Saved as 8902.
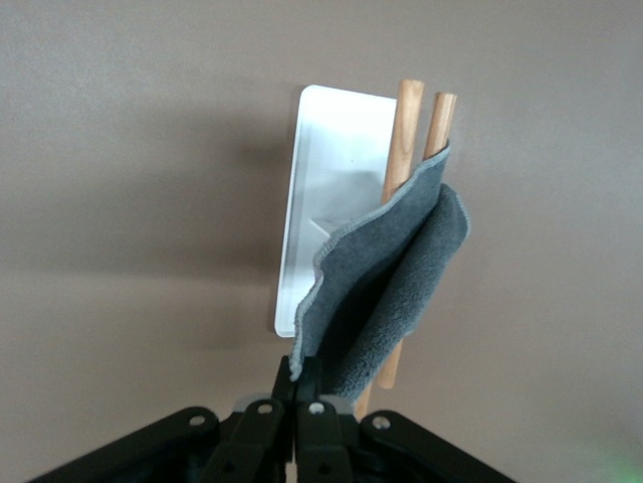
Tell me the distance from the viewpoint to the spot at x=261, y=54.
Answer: 316 mm
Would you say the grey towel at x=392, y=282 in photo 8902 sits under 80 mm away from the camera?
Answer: no
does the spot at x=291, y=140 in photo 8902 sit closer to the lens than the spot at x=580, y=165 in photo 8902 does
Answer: yes
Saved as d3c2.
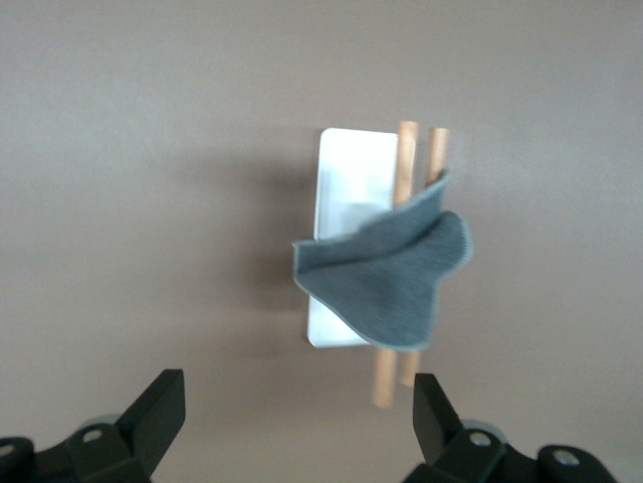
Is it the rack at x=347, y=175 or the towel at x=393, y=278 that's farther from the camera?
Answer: the rack
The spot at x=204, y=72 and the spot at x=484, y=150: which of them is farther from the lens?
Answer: the spot at x=484, y=150
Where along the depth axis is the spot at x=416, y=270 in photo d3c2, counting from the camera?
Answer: 317 mm
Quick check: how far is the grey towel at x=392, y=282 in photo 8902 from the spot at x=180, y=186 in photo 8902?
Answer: 216 mm
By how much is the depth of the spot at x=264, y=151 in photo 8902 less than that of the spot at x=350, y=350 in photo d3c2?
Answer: 125 mm
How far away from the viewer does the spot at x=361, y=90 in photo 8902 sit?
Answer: 351 mm
